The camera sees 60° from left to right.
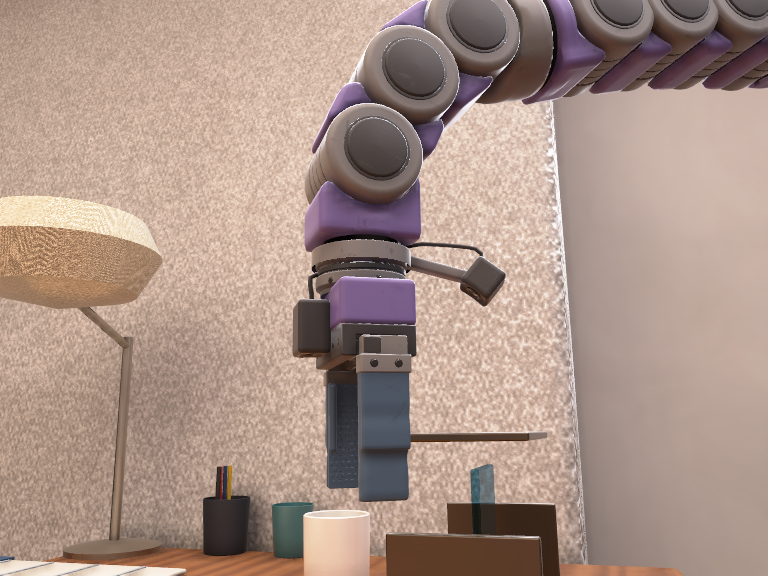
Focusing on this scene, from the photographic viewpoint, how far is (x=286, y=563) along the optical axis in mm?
1153

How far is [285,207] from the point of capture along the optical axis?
145.2 centimetres

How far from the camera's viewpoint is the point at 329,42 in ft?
4.94

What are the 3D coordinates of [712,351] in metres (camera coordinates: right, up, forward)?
(0.726, -0.140, 1.469)

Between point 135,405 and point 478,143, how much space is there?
0.93 metres

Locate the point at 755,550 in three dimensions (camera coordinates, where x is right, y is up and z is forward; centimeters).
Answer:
(76.6, -54.1, 137.1)

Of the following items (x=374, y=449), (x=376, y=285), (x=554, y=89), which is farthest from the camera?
(x=554, y=89)

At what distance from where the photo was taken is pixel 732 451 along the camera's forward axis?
4.655ft

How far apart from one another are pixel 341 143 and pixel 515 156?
94.8 cm

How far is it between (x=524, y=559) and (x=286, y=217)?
106.5cm

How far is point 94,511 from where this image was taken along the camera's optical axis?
1436 mm

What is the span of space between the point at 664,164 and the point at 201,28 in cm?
116.3

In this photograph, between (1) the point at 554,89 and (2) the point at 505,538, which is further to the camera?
(1) the point at 554,89

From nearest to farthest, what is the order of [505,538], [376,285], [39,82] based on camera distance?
[376,285], [505,538], [39,82]

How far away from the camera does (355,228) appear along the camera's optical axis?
0.44 meters

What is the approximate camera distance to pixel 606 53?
21.13 inches

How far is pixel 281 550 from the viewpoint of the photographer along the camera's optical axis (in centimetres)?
120.1

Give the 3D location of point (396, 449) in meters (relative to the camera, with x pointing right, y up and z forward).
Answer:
(0.007, -0.094, 0.386)

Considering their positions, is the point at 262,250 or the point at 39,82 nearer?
the point at 262,250

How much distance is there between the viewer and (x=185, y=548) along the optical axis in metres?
1.36

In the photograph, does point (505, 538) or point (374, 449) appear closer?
point (374, 449)

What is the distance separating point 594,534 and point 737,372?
472 mm

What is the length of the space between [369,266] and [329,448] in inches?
5.57
